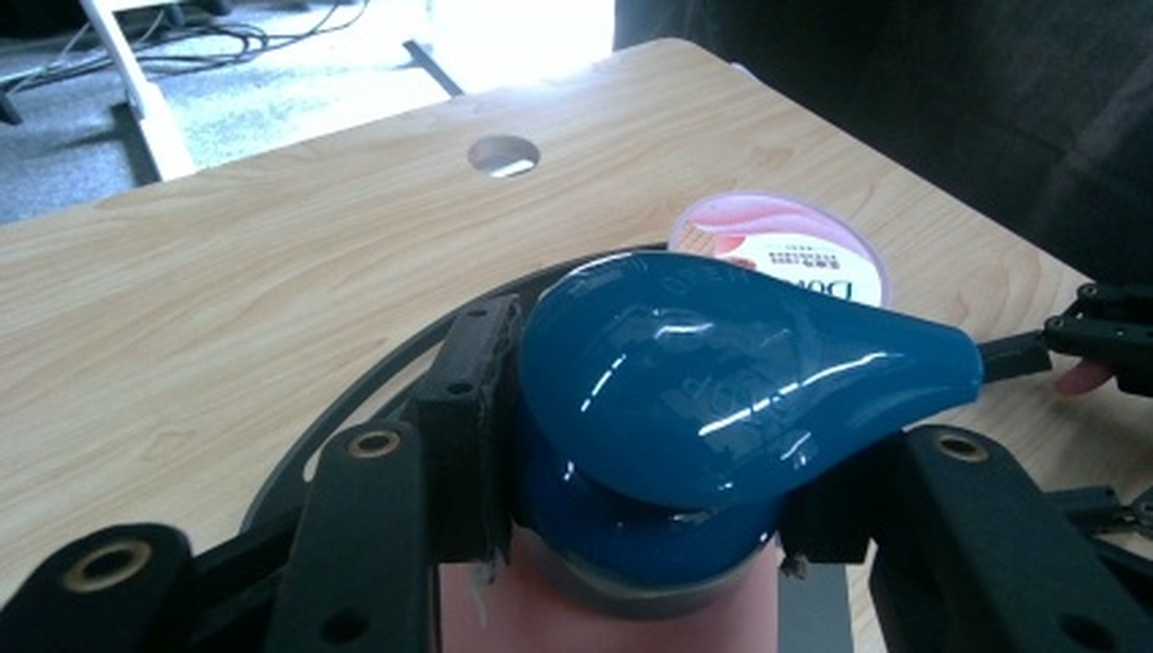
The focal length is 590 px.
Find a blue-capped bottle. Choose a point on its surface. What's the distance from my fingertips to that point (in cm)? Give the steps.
Where the fingertips would meet: at (627, 366), depth ≈ 11.4 cm
Blue-capped bottle: at (681, 395), depth ≈ 6.8 cm
Forward = object depth − fingertip depth = 6.8 − 11.4 = -4.6 cm
Right of the fingertips ≈ 0.2 cm
Down from the fingertips ≈ 0.0 cm
Total distance = √(forward² + right² + down²) = √((-4.6)² + 0.2² + 0.0²) = 4.6 cm
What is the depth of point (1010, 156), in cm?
106.3
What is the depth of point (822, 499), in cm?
8.0
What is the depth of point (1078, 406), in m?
0.31
